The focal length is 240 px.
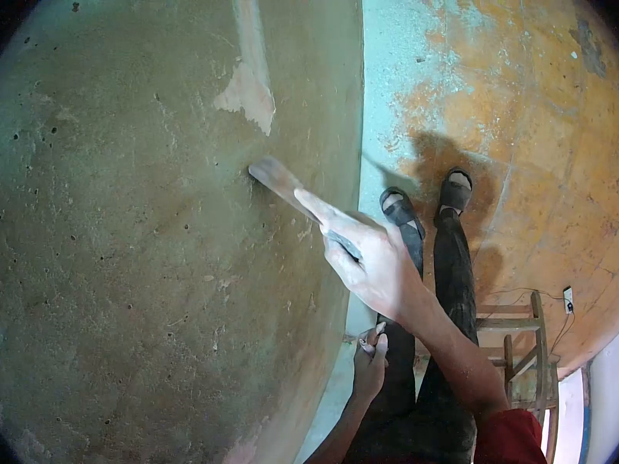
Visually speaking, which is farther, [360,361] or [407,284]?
[360,361]

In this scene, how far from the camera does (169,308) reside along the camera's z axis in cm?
14.1

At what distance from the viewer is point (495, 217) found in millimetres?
756

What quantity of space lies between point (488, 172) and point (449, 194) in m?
0.19

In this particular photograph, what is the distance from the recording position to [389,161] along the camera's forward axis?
2.693 ft

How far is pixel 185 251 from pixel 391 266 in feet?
0.56

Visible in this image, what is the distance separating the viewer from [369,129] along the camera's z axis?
774mm

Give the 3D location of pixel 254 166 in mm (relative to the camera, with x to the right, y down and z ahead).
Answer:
(-51, -60, 209)

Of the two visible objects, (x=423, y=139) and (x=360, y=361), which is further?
(x=423, y=139)

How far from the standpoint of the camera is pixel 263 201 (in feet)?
0.82

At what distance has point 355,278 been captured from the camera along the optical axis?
220 millimetres

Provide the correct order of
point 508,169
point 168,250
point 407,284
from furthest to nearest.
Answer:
point 508,169 > point 407,284 > point 168,250

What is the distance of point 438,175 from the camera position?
77.3 cm

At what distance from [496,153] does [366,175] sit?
0.52 m

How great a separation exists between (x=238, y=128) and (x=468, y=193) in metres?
0.86

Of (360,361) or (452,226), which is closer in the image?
(360,361)

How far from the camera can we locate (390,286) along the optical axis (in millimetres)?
207

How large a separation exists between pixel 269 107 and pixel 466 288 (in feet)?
2.01

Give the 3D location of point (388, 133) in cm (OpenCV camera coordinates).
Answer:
(27.5, -35.0, 75.7)

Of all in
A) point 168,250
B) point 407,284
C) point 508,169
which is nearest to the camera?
point 168,250

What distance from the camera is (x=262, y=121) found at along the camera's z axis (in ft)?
0.70

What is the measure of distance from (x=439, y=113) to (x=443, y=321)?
2.355 feet

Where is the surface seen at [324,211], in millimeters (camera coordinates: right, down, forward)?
(14, -19, 218)
